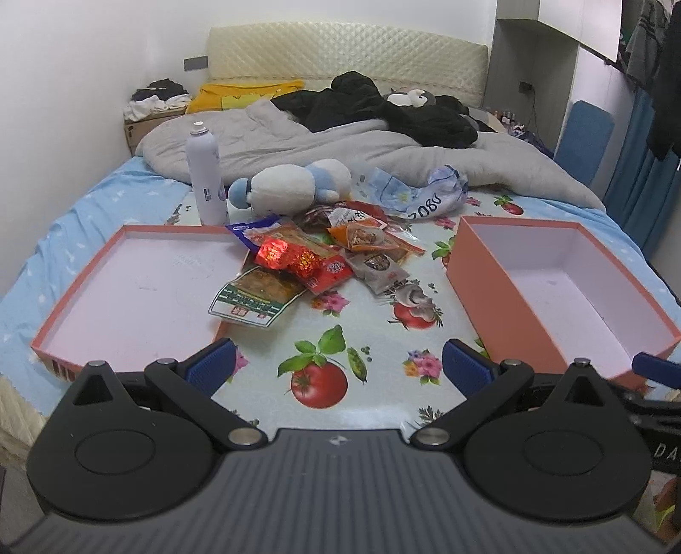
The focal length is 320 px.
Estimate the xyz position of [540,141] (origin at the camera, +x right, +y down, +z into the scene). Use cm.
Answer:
(139.0, -86.9, 176.1)

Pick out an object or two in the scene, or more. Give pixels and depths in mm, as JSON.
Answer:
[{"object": "shiny red packet", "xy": [281, 256], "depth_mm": 484}, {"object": "shallow box lid", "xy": [77, 298], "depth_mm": 415}, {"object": "white spray bottle", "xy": [204, 175], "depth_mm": 508}, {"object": "crumpled plastic bag", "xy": [421, 196], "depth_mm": 668}, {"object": "green-edged packet", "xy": [256, 294], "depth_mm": 431}, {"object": "plush toy", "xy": [294, 186], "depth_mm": 594}]

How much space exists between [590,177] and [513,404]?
1983 millimetres

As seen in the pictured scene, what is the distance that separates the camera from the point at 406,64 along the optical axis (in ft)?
5.547

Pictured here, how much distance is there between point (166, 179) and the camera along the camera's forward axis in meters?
0.797

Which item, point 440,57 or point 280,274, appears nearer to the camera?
point 280,274

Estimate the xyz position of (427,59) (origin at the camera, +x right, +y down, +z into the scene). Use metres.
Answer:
(0.554, -1.324, 1.666)

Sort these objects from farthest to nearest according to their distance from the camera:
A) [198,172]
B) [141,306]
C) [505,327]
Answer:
[198,172], [141,306], [505,327]

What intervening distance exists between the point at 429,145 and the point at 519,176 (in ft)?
0.983

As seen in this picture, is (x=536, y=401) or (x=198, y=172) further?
(x=198, y=172)

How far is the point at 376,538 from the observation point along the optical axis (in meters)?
0.034

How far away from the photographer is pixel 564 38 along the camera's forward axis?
3.930ft

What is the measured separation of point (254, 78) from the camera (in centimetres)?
169.0

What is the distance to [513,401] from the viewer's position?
0.239 feet

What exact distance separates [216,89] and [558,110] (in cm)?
217.2

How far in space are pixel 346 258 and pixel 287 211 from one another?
164 millimetres

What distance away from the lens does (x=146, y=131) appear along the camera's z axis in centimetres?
150.3

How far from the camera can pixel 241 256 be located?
553mm
